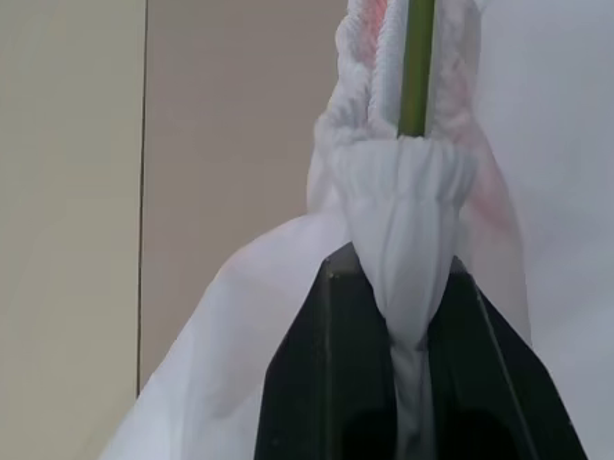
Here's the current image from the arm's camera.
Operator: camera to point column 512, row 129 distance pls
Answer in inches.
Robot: 9.6 in
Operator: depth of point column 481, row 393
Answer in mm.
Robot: 59 mm
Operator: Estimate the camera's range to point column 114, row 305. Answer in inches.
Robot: 12.2 in
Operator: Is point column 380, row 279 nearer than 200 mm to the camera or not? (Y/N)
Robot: Y
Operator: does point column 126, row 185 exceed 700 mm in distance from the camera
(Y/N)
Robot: N
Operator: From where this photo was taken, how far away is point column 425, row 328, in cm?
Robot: 6.6 cm
